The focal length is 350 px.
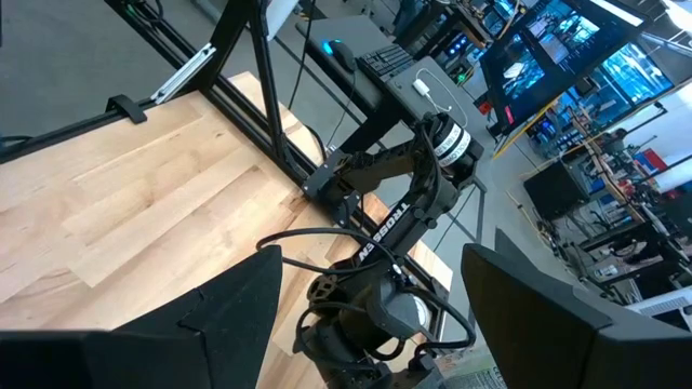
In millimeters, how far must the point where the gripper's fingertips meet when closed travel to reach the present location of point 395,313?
259

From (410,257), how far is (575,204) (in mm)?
4297

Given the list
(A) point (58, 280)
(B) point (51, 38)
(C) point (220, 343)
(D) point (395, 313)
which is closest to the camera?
(C) point (220, 343)

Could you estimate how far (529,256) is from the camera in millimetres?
3503

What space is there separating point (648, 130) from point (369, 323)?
234.96 inches

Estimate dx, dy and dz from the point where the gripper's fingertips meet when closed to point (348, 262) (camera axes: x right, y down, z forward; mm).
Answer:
(-3, 66, 340)

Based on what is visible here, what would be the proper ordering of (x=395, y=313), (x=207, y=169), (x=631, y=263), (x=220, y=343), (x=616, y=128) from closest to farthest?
(x=220, y=343)
(x=395, y=313)
(x=207, y=169)
(x=631, y=263)
(x=616, y=128)

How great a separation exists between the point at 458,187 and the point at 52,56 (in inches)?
73.33

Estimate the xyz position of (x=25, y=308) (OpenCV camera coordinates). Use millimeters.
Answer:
(-353, 125, 386)

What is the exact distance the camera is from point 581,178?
4510 mm

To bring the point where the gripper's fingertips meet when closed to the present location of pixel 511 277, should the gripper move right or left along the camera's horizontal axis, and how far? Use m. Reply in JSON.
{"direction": "right", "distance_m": 0.029}

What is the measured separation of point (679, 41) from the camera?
14.666 feet

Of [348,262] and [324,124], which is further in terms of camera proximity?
[324,124]

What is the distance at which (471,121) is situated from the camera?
1.344 m

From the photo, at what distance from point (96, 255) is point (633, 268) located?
17.339 feet

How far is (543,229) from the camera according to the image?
421.0 centimetres

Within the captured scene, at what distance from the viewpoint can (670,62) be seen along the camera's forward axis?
14.824ft

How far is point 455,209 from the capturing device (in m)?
3.059

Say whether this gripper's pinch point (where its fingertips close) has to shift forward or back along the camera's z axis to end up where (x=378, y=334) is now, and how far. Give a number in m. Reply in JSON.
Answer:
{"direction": "forward", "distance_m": 0.254}

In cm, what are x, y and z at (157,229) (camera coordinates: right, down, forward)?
(-28.0, 5.0, 52.6)

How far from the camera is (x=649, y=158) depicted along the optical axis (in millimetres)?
4559

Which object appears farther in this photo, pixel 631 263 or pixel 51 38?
pixel 631 263

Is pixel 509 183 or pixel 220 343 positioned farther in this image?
pixel 509 183

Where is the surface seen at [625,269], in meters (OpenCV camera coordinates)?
(3.380, 0.877, 4.139)

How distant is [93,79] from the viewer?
157.1cm

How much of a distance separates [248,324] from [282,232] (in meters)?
0.543

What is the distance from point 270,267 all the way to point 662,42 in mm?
6505
